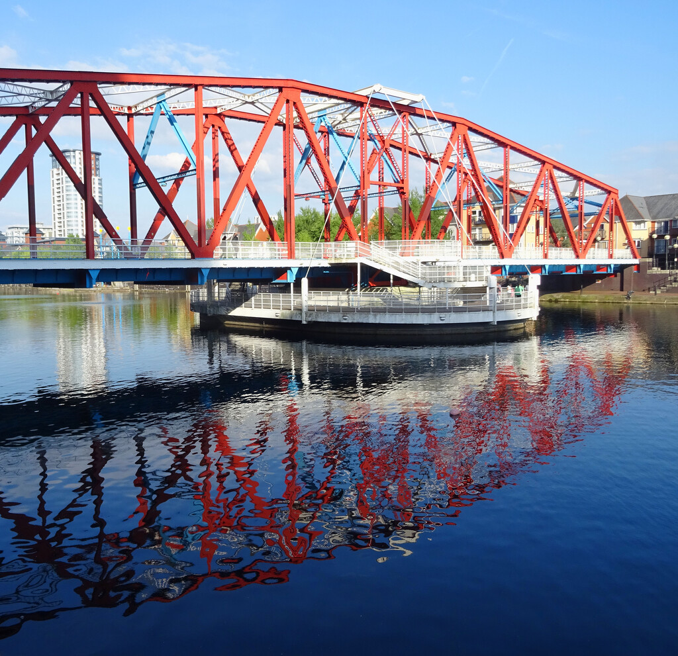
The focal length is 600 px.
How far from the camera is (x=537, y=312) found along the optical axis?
48.7 metres

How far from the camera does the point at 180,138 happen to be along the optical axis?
133 feet

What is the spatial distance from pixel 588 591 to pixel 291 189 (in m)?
36.3

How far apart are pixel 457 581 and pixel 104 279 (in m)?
29.6

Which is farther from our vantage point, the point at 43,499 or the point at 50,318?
the point at 50,318

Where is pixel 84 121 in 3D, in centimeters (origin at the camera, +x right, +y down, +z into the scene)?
(-1421, -1153, 3344)

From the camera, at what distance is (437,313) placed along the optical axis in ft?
142

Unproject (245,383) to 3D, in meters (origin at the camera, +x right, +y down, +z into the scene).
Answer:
(-4.78, 2.84, 30.58)

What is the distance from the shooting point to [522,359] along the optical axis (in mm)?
36344

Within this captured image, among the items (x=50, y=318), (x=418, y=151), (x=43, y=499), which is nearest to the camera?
(x=43, y=499)

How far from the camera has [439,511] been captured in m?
14.4

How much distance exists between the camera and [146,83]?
3631 cm

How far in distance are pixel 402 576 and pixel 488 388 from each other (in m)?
17.7

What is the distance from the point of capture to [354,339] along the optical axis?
43812mm

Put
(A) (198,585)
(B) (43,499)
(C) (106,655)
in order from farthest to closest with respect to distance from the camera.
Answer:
(B) (43,499)
(A) (198,585)
(C) (106,655)

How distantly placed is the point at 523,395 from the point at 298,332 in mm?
24349

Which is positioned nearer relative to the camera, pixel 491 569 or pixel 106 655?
pixel 106 655

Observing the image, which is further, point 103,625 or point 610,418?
point 610,418

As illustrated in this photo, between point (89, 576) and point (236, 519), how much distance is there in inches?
136

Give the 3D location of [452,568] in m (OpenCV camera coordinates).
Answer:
(2.24, 4.74, 11.80)

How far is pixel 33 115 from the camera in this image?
123 feet

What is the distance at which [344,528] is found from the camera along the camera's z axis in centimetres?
1359

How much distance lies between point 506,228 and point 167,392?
47246 mm
